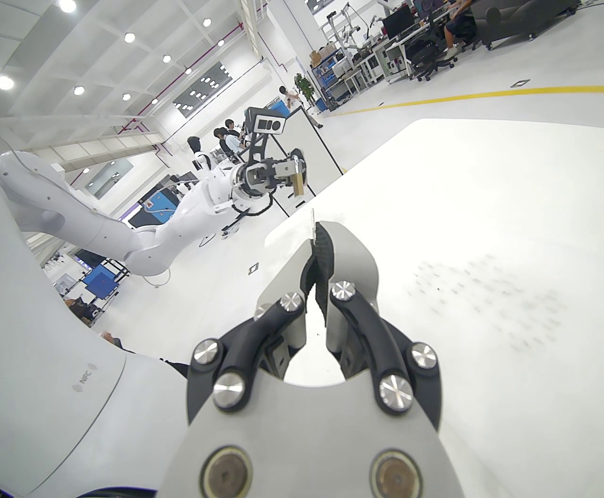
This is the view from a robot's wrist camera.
camera range to the spot at (261, 77): 5.92 m
camera range to the spot at (125, 300): 4.57 m
camera range to the spot at (163, 28): 3.95 m
camera depth of the spot at (509, 43): 2.76 m
distance between the spot at (125, 300) and the spot at (509, 43): 8.00 m
relative depth the spot at (78, 110) wrt the spot at (449, 28): 0.74 m
the spot at (479, 85) range from camera: 2.37 m
distance the spot at (163, 28) to the spot at (261, 77): 2.55 m
